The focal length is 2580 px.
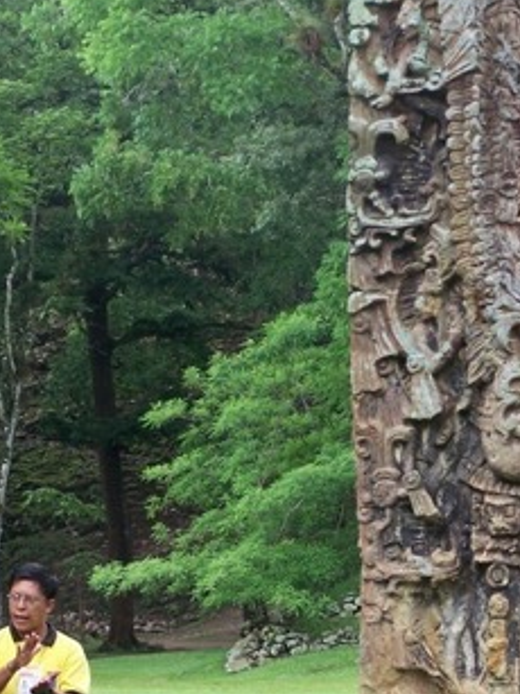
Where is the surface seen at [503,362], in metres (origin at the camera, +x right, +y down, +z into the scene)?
(0.97, 0.06, 10.25)

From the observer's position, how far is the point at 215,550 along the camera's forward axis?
42.5m

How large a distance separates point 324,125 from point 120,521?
10162 millimetres

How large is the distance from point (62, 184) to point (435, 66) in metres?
37.4

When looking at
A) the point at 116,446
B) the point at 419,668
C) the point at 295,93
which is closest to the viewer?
the point at 419,668

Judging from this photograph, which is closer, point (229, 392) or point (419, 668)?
point (419, 668)

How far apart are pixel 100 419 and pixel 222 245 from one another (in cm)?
418

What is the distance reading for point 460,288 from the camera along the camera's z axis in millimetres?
10460

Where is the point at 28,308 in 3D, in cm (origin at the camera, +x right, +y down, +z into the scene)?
(-443, -73, 4928)

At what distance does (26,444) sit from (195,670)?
15.3 meters

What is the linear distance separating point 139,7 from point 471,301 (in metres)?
31.9

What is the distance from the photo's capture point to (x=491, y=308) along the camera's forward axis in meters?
10.3

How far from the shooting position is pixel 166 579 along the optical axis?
44.7 meters

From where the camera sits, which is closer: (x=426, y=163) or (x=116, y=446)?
(x=426, y=163)

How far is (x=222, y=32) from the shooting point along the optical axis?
40.3 meters

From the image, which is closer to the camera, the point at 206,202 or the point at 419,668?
the point at 419,668

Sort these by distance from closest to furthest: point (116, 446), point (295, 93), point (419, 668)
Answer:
1. point (419, 668)
2. point (295, 93)
3. point (116, 446)

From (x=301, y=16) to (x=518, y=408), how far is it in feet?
101

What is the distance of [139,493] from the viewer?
55.9m

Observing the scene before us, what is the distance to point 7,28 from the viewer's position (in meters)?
49.8

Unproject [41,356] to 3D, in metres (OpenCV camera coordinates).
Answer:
(-4.81, 0.20, 56.84)

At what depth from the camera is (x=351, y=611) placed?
1698 inches

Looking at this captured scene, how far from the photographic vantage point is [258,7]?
41.2 meters
